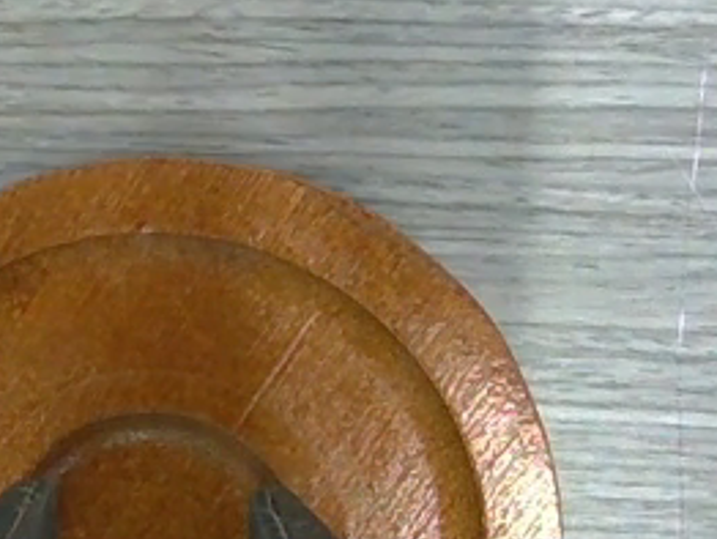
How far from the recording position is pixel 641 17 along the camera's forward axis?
0.522ft

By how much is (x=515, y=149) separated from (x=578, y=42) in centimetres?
1.7

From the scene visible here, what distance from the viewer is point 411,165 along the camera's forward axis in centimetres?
15.5

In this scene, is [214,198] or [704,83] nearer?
[214,198]

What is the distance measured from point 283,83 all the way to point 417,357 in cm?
4.2

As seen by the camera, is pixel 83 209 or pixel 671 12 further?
pixel 671 12

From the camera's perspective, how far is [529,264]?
0.517 ft

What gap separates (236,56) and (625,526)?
0.09 meters

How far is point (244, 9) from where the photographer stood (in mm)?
152

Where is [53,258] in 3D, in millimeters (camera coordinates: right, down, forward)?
(-40, -2, 140)

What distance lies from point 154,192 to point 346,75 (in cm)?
3.3

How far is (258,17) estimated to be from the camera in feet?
0.50

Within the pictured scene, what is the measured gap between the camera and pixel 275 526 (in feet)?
0.40

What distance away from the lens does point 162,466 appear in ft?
0.47

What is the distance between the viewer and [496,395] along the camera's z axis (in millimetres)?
146

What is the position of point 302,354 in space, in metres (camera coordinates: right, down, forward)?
(-0.008, 0.011, 0.145)

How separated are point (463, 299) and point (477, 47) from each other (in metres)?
0.04

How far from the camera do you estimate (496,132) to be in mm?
157

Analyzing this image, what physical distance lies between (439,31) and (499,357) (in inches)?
1.80

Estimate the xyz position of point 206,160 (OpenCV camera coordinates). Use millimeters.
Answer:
(-21, -15, 152)
